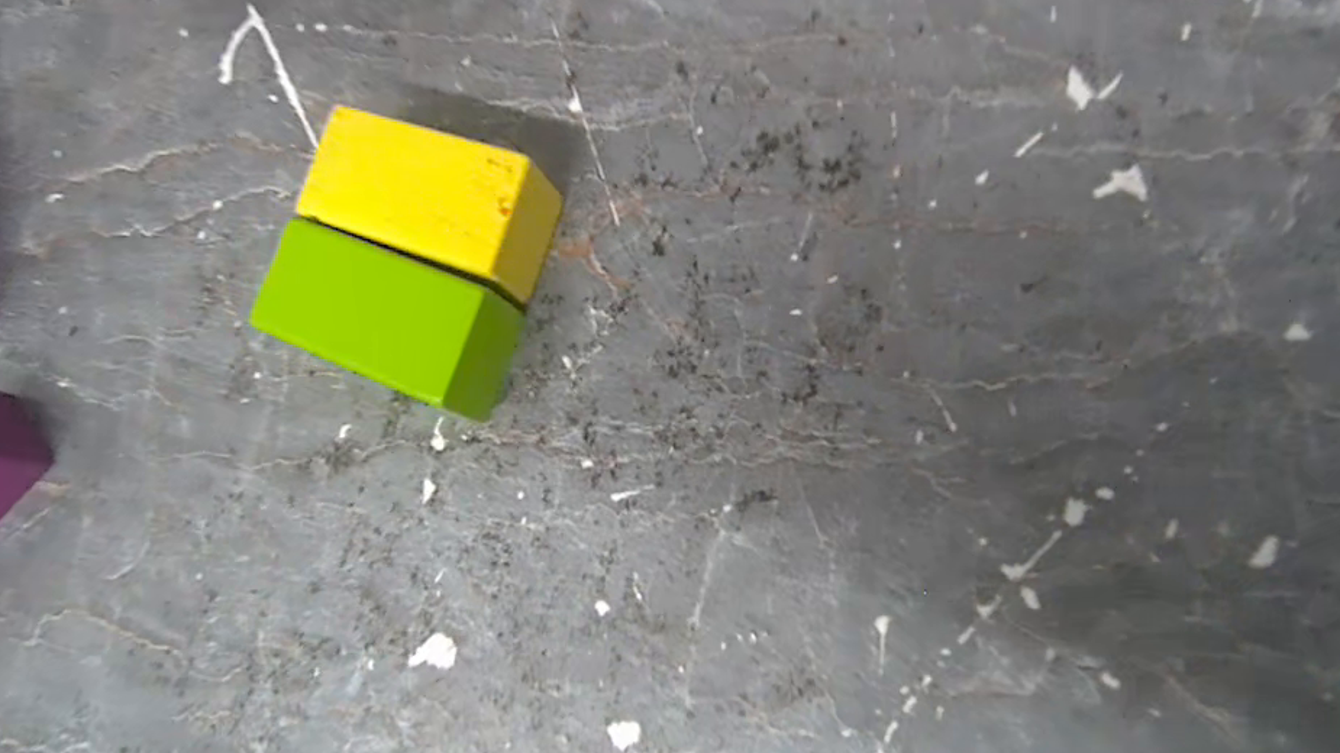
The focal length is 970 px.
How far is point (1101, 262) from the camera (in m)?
0.225
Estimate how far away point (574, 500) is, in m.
0.247
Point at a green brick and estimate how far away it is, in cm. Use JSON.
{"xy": [357, 303], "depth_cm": 24.1}
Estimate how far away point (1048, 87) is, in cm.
23.8
